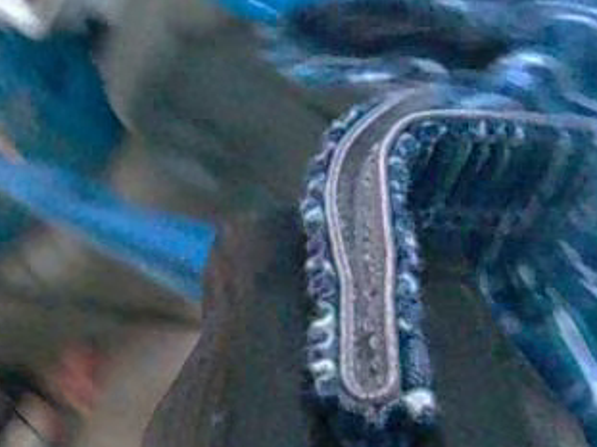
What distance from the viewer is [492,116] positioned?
0.302 feet

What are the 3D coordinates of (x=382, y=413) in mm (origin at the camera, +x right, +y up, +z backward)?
(6, -14, -59)

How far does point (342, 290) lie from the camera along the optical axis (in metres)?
0.066

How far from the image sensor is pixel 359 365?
0.201ft

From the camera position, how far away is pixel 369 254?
0.226 ft

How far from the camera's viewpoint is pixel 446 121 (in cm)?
8.7

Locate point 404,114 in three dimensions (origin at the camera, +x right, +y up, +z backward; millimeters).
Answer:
(11, 12, -82)

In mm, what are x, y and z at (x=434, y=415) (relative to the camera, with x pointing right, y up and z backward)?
(10, -15, -60)

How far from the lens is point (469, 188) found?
3.76 inches

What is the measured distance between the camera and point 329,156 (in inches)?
3.15

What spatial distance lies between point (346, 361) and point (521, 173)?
4.7 cm

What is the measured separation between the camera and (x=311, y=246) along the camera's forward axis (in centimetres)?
7.2

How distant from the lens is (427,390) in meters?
0.061
